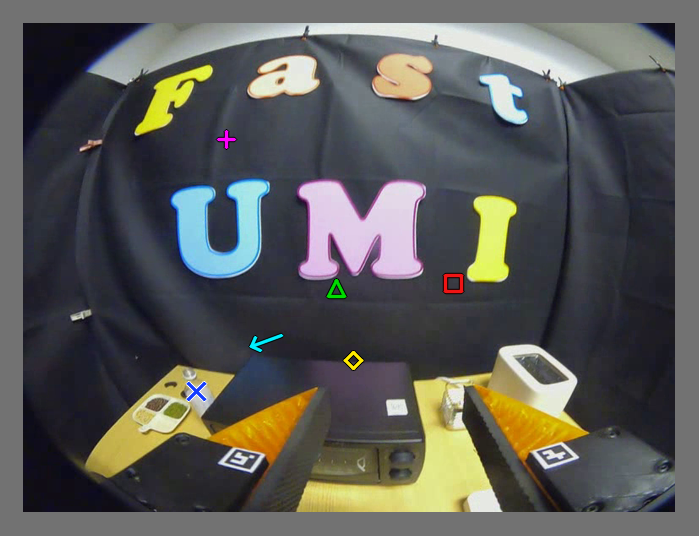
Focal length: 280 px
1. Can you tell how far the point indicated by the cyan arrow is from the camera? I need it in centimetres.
84
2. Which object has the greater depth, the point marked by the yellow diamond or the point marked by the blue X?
point marked by the yellow diamond
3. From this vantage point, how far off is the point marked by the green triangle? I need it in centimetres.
81
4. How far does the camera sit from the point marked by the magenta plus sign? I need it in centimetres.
75
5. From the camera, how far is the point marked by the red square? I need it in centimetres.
80
